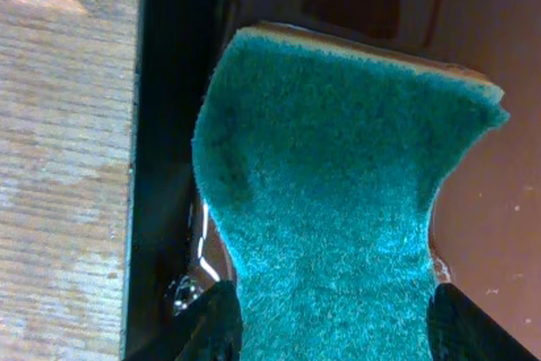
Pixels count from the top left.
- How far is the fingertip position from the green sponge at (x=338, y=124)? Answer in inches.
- The gap is 1.6 inches.
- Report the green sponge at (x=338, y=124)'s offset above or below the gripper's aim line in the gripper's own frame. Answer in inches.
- Shift 1.3 inches up.
